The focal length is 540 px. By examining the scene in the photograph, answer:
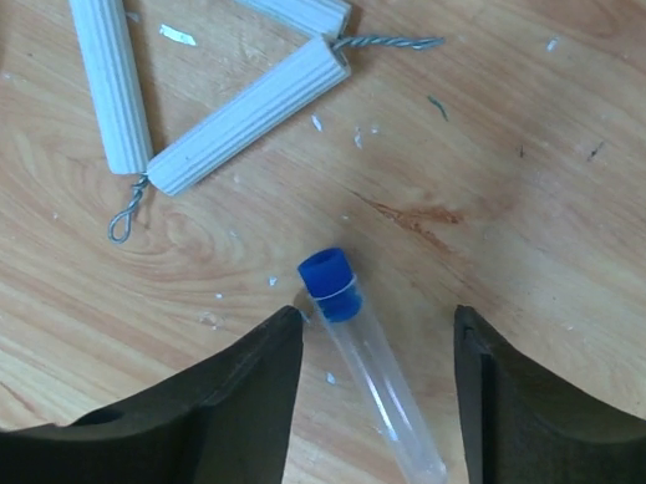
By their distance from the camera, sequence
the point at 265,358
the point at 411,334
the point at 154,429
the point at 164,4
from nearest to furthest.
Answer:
1. the point at 154,429
2. the point at 265,358
3. the point at 164,4
4. the point at 411,334

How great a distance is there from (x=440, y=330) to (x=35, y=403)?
0.419 ft

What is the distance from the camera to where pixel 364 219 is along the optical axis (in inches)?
5.57

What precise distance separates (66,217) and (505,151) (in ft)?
0.385

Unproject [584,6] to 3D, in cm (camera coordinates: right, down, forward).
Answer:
(6.0, -5.4, 11.5)

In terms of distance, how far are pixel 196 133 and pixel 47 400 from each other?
104 mm

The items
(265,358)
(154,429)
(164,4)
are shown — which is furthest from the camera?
(164,4)

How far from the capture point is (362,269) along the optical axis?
14.6 centimetres

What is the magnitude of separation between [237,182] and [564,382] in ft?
0.307

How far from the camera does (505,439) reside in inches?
2.89

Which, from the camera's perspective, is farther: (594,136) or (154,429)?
(594,136)

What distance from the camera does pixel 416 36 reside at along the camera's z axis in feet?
0.406

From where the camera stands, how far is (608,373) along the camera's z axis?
0.479 ft

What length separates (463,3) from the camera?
12.0 cm

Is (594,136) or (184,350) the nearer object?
(594,136)

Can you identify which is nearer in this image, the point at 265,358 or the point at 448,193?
the point at 265,358

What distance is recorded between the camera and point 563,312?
14.2cm

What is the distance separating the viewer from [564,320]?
0.142 meters

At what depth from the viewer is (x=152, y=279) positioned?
157 millimetres

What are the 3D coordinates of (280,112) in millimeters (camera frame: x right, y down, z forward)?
(-9, -29, 122)

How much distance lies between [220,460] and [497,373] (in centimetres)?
4.8

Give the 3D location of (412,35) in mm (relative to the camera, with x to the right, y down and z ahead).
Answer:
(21, -48, 124)

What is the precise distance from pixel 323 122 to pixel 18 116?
77mm
